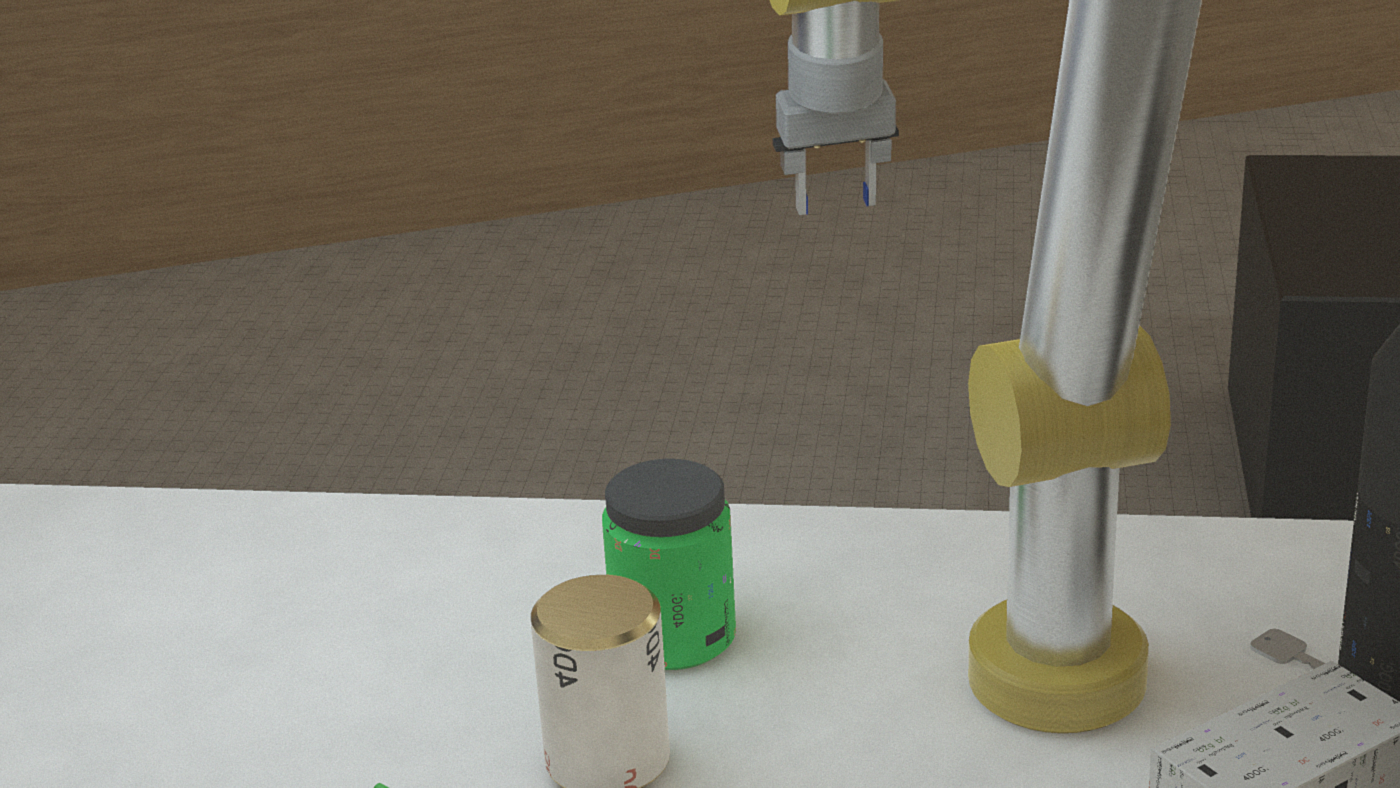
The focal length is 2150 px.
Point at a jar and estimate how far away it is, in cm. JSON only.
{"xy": [675, 552], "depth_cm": 130.1}
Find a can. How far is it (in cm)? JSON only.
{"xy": [601, 682], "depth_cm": 119.7}
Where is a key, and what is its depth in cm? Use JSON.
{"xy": [1283, 648], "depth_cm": 133.3}
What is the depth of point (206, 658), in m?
1.384
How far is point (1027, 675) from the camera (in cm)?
126.6
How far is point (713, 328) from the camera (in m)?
3.142
